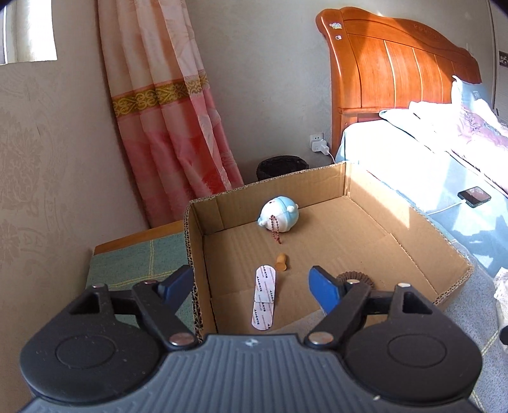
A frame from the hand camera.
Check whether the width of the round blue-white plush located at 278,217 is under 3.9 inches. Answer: yes
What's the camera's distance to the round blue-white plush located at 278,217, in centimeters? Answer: 29.1 centimeters, roughly.
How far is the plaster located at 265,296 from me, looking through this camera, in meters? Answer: It's about 0.233 meters away.
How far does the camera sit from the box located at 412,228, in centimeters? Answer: That's 23.0 centimeters.
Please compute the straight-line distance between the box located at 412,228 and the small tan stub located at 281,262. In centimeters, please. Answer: Looks like 16.3 centimeters.
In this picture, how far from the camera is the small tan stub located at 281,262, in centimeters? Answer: It's roughly 26.2 centimeters from the lens.
